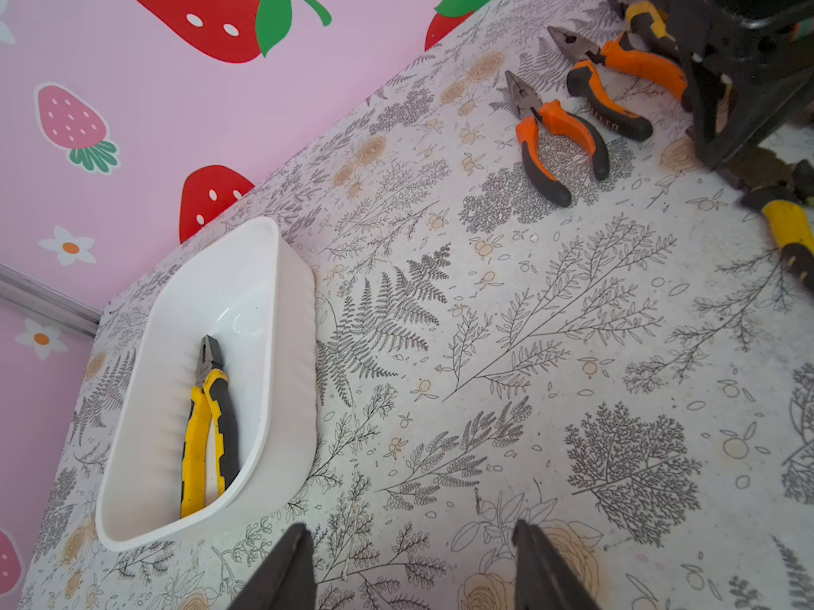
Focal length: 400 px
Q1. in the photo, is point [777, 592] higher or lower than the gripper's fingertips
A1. lower

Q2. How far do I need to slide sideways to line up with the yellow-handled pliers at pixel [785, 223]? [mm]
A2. right 179

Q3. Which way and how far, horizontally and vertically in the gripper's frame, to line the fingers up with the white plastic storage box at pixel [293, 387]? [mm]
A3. left 91 and down 81

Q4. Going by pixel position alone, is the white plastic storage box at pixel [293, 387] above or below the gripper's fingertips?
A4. above

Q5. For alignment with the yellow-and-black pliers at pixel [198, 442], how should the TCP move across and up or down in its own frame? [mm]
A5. left 190 and down 154

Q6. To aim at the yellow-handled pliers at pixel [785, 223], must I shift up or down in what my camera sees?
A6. up

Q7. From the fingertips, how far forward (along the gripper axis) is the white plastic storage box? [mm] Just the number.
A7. 163

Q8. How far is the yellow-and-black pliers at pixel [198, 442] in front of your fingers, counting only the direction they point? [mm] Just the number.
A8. 191

